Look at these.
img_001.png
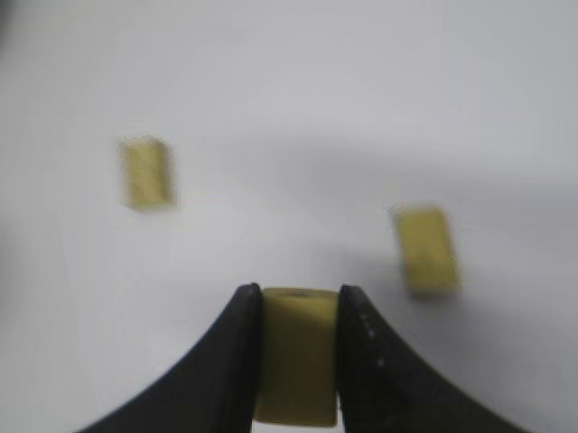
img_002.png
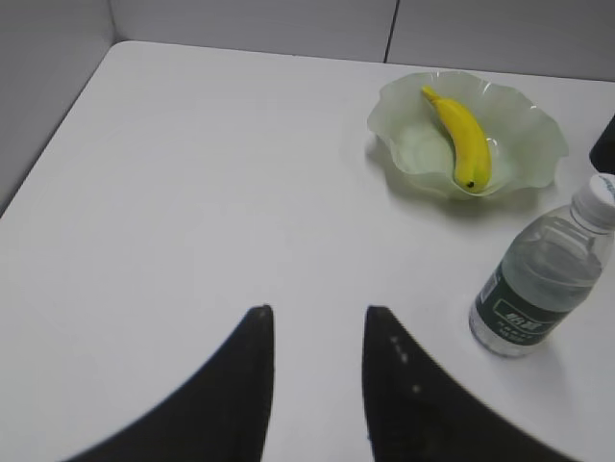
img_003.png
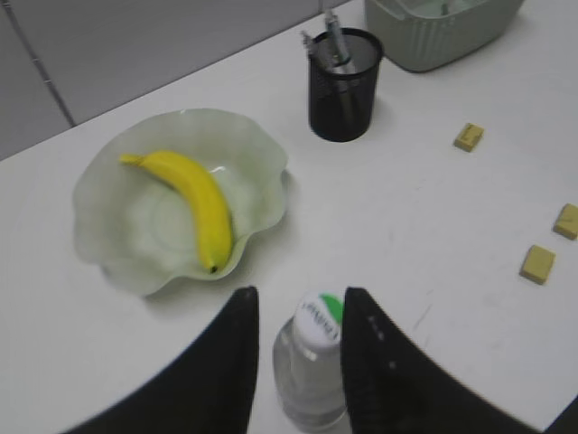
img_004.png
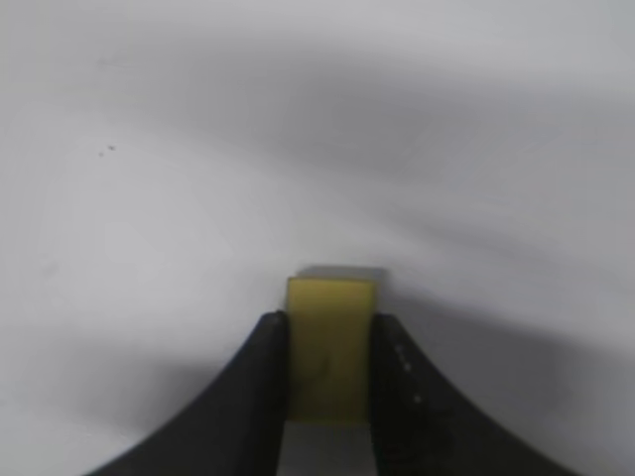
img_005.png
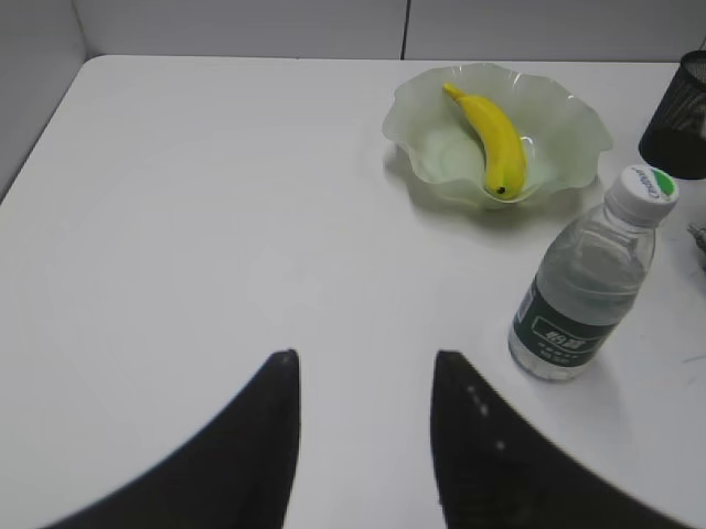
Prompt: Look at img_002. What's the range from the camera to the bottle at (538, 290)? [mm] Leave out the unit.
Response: 326

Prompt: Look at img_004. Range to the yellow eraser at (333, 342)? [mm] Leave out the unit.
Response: 116

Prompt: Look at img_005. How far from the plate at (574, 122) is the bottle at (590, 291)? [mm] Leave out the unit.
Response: 285

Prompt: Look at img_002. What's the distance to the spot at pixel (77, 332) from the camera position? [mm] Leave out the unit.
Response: 376

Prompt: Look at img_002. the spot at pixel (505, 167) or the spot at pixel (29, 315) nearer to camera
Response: spot at pixel (29, 315)

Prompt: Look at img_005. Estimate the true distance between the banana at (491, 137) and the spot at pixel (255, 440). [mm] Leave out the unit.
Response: 502

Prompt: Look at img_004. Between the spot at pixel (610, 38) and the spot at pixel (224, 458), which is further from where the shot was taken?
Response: spot at pixel (610, 38)

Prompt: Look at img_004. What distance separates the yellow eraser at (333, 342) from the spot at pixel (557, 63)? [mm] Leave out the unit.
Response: 92

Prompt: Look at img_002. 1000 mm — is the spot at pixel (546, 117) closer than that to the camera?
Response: yes

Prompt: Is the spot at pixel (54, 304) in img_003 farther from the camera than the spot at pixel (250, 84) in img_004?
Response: yes

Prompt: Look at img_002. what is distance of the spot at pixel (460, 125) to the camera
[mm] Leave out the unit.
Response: 549

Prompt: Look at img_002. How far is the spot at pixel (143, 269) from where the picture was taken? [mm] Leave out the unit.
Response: 420

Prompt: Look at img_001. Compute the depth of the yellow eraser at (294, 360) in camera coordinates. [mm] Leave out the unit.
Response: 110

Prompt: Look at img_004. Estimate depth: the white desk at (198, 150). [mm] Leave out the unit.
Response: 131

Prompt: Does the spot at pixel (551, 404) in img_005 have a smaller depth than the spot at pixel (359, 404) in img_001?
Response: no

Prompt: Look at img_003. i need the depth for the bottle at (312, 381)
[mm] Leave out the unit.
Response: 262

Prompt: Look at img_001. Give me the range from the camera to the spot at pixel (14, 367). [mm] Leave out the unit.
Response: 262

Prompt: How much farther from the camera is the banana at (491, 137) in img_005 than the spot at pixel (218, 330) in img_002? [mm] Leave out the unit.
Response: 155

